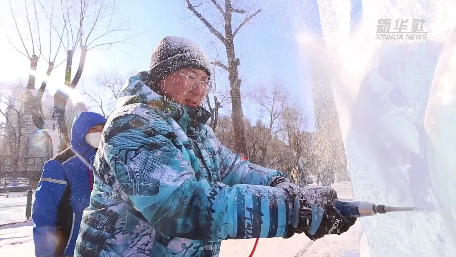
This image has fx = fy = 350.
Looking at the puffy jacket sleeve @ (181, 191) and the eyeglasses, the camera sits closer to the puffy jacket sleeve.
The camera sees the metal drill bit at a depth of ninety-four centimetres.
The depth at the black glove @ (306, 211) is eighty-six centimetres.
The picture puts the surface at (201, 217) at a depth of eighty-four centimetres.
The surface at (146, 178) sits eighty-four centimetres from the camera.
The surface at (128, 139) sits eighty-seven centimetres from the camera.
Taking depth into account, the puffy jacket sleeve @ (181, 191) and the metal drill bit @ (397, 209) are fifty-nine centimetres apart.
